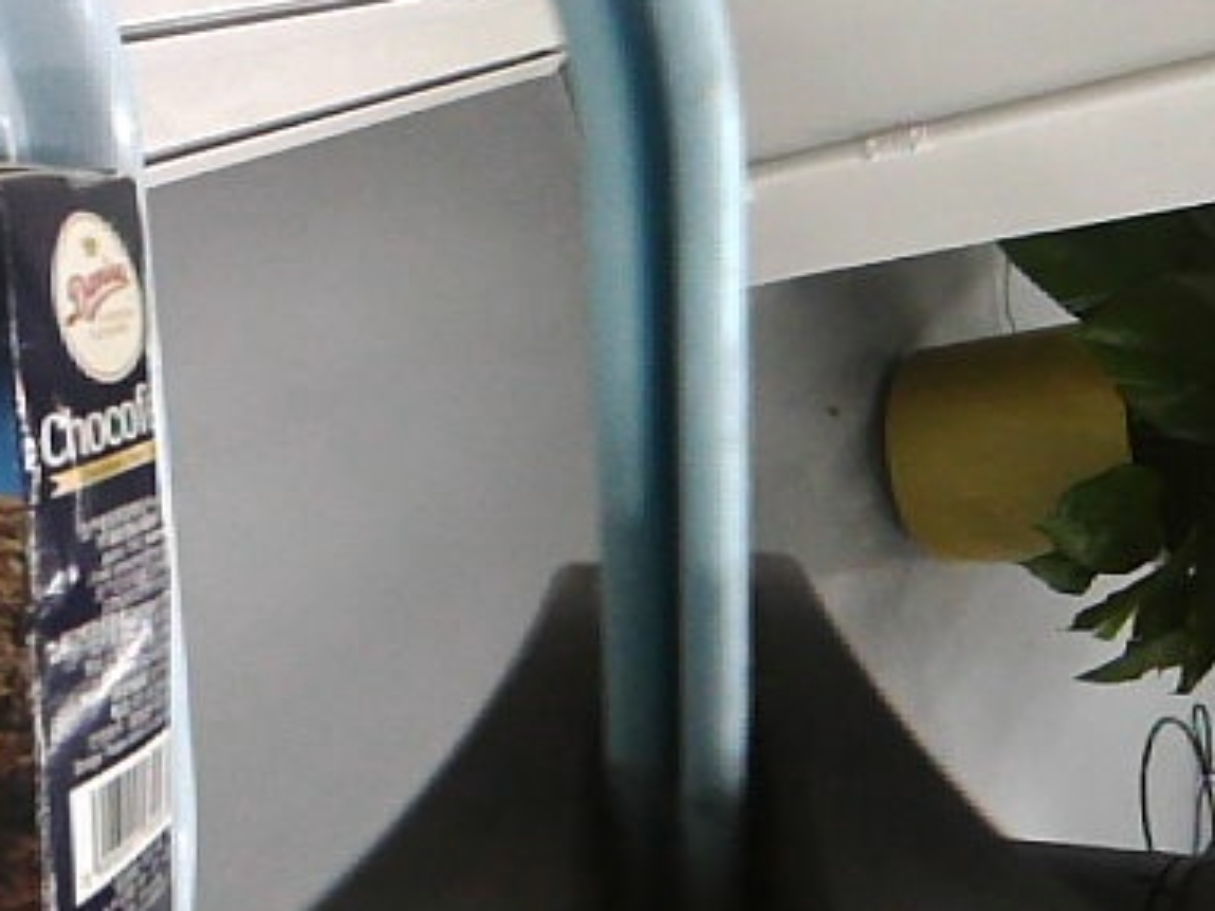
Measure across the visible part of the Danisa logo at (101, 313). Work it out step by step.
Real size ≈ 2.4 cm
Edges: (76, 213), (118, 379)
Size in the image = sqrt((118 - 76)^2 + (379 - 213)^2) = 171 px
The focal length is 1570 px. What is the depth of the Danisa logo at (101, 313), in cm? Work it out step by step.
Depth = focal length * real size / size in the image = 1570 * 2.4 / 171 = 22.0 cm
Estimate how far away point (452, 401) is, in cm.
132.2
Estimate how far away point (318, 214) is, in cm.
124.4
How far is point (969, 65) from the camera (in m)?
1.25
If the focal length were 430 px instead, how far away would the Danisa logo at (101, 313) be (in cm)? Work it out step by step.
Depth = focal length * real size / size in the image = 430 * 2.4 / 171 = 6.0 cm
